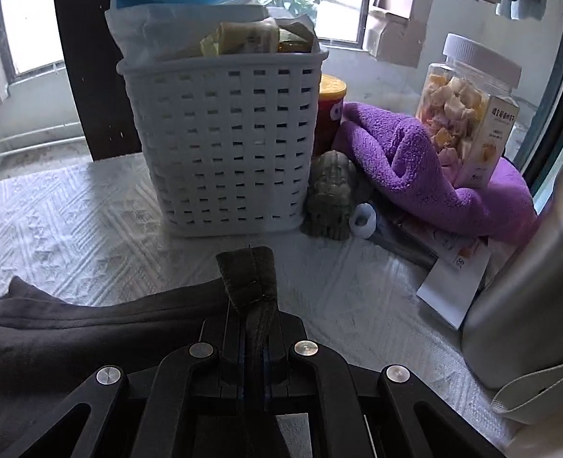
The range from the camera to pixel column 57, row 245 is 16.6 centimetres.
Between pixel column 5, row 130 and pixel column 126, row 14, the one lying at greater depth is pixel column 5, row 130.
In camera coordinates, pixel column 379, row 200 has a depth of 19.3 centimetres.
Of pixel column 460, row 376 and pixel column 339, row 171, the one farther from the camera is pixel column 339, row 171.
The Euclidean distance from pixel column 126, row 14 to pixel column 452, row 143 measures 21.2 centimetres.
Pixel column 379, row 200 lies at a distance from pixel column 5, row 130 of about 211.0 centimetres.
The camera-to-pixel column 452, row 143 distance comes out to 18.0 centimetres.
